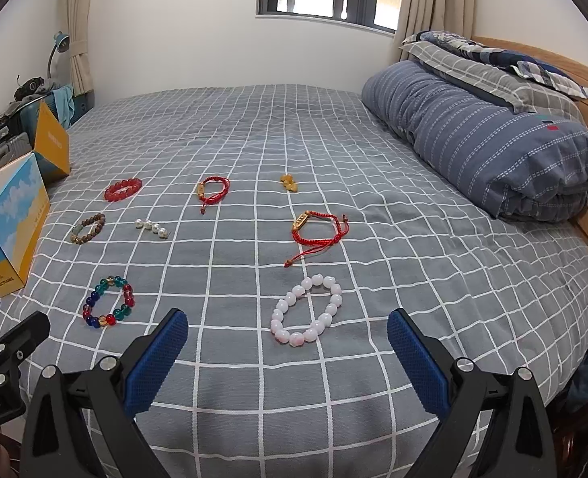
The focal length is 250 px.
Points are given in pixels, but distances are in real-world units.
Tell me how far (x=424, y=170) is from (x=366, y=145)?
180mm

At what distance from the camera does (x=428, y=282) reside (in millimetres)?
249

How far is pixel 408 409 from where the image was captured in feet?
0.457

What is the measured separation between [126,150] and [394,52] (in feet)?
4.104

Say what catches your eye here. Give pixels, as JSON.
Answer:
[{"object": "pink bead bracelet", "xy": [307, 310]}]

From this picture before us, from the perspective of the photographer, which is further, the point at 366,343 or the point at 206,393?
the point at 366,343

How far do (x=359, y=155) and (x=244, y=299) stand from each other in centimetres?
45.6

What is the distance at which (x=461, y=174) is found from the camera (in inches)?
15.70

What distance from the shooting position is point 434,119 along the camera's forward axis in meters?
0.471

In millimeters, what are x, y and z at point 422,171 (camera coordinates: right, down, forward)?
(299, -157, 507)

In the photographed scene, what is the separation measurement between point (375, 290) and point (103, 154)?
724 mm

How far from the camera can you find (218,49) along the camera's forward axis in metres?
0.895

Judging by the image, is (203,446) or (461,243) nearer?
(203,446)

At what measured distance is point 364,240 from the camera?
0.295 m

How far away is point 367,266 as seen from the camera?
10.38 inches

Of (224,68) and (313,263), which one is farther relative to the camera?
(224,68)

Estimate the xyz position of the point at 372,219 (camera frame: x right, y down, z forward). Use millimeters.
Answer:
(109, -28, 333)

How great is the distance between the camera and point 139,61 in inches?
33.41
